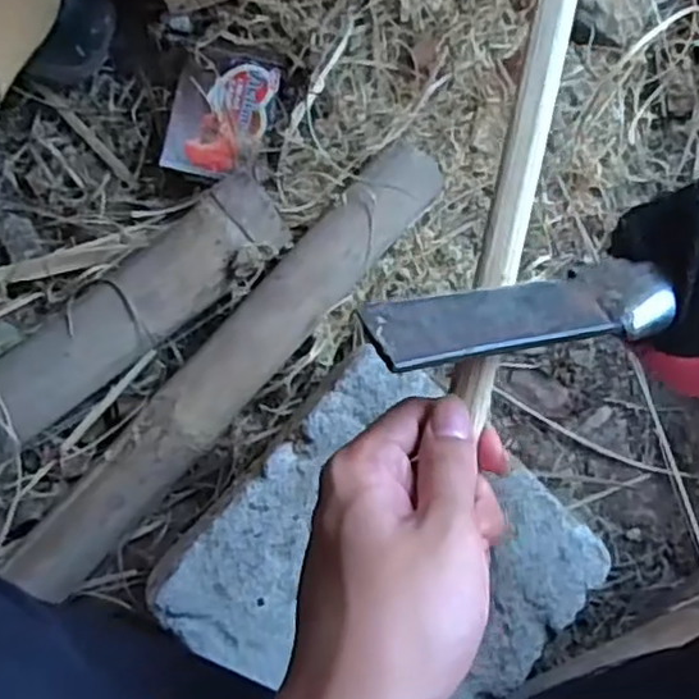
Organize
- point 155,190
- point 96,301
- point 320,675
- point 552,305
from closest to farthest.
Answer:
point 320,675 → point 552,305 → point 96,301 → point 155,190

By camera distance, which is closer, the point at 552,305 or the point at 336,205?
the point at 552,305

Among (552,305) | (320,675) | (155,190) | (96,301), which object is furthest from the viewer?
(155,190)

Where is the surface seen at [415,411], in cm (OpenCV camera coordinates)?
(2.5, 2.4, 30.3)

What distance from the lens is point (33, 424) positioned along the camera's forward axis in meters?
0.52

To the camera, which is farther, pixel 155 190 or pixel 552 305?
pixel 155 190

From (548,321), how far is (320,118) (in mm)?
314

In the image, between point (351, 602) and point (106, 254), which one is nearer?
point (351, 602)

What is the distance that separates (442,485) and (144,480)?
0.29 metres

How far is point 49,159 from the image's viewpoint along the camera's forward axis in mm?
569

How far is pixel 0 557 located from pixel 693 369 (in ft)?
1.41

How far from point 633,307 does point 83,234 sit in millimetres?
385

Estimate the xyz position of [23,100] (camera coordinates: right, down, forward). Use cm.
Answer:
(-21.7, -16.7, 56.6)

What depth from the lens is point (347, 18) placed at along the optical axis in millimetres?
541

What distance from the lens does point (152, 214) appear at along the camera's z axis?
565 mm

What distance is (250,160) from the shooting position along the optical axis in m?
0.55

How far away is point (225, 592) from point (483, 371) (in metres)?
0.21

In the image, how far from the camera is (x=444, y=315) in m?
0.29

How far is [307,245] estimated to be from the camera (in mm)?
527

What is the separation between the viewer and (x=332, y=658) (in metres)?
0.24

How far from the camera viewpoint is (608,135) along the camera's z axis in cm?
54.4

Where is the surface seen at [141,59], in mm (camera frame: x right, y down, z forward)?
(-141, -198, 570)

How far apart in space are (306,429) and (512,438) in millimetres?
179
